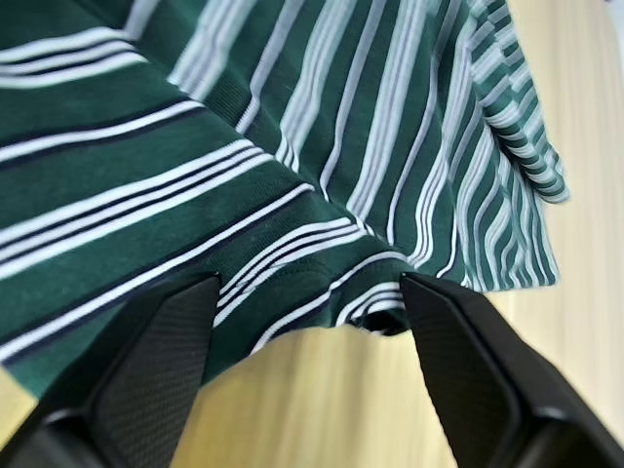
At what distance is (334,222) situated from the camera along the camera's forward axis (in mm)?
109

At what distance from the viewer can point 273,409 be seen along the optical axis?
0.341 feet

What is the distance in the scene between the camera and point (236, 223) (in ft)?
0.314

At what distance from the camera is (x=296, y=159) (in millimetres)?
121

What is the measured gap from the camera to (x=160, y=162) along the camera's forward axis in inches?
3.38

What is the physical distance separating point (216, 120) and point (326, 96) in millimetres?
57

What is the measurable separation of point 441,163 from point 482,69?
0.333 feet

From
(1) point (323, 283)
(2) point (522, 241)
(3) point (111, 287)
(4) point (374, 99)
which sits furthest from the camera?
(2) point (522, 241)

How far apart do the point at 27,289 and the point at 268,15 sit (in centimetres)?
12.2

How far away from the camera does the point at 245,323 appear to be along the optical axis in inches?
3.82

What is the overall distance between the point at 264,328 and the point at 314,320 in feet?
0.057

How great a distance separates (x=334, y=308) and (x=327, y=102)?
88 millimetres

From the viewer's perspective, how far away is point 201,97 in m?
0.099

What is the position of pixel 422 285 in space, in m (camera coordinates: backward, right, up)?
(-0.085, 0.032, -0.010)

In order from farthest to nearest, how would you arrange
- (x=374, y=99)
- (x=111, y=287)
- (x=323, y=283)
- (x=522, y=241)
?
(x=522, y=241)
(x=374, y=99)
(x=323, y=283)
(x=111, y=287)

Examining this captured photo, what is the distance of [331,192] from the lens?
128 mm

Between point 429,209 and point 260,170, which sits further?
point 429,209

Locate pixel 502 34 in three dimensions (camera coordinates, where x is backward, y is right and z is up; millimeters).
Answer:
(-231, 151, 171)

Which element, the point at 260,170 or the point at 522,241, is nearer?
the point at 260,170

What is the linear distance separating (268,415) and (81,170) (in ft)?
0.307

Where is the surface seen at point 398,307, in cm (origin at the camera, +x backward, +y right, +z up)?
(-10.5, 3.1, -2.0)

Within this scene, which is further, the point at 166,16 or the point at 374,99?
the point at 374,99

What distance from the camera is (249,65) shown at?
110mm
